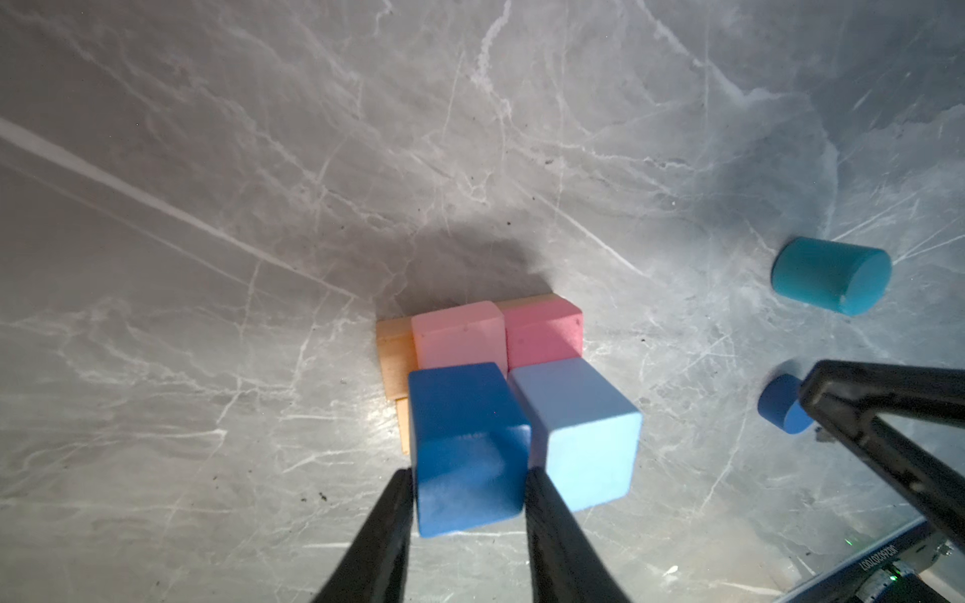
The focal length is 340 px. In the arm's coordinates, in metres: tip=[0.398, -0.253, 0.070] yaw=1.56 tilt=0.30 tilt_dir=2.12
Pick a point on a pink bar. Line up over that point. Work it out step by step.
Pink bar: pixel (456, 334)
Spot straight below the gripper: (467, 491)
Error right in the image ≈ 0.003 m
Error up in the image ≈ 0.033 m
Image right, in the arm's axes = (cos(yaw), sin(yaw)) = (cos(1.56), sin(1.56)) = (0.011, 1.000)
Image up, in the arm's axes = (-sin(yaw), cos(yaw)) = (-1.000, 0.011)
Move = error right × image right + error up × image up = 0.003 × (0.011, 1.000) + 0.033 × (-1.000, 0.011) = (-0.033, 0.003) m
Target = tip + move = (0.398, -0.253) + (-0.033, 0.003) = (0.365, -0.250) m
Distance to move = √((-0.033)² + 0.003²) = 0.033 m
Already lined up (within 0.02 m)? 0.033 ≥ 0.02, so no
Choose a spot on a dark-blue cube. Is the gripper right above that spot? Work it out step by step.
Dark-blue cube: pixel (465, 433)
Spot straight below the gripper: (467, 491)
Error right in the image ≈ -0.001 m
Error up in the image ≈ 0.022 m
Image right, in the arm's axes = (cos(yaw), sin(yaw)) = (cos(1.56), sin(1.56)) = (0.011, 1.000)
Image up, in the arm's axes = (-sin(yaw), cos(yaw)) = (-1.000, 0.011)
Move = error right × image right + error up × image up = -0.001 × (0.011, 1.000) + 0.022 × (-1.000, 0.011) = (-0.022, -0.001) m
Target = tip + move = (0.398, -0.253) + (-0.022, -0.001) = (0.376, -0.254) m
Distance to move = √((-0.022)² + (-0.001)²) = 0.022 m
Lined up (within 0.02 m)? 0.022 ≥ 0.02, so no
